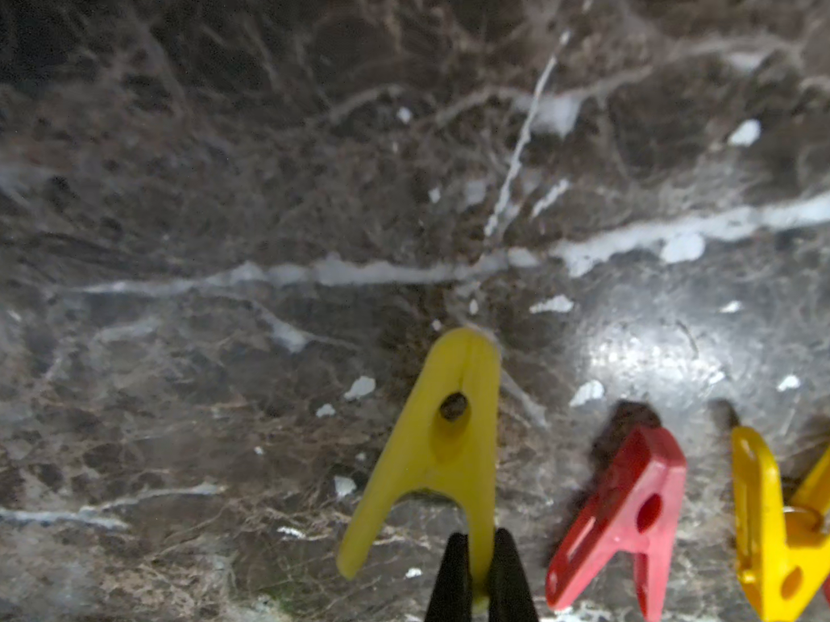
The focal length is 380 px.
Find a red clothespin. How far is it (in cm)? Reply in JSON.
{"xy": [627, 519], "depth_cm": 8.9}
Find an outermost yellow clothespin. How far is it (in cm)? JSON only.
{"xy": [790, 541], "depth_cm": 9.1}
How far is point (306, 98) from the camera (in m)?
0.070
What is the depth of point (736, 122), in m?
0.069
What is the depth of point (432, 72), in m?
0.068
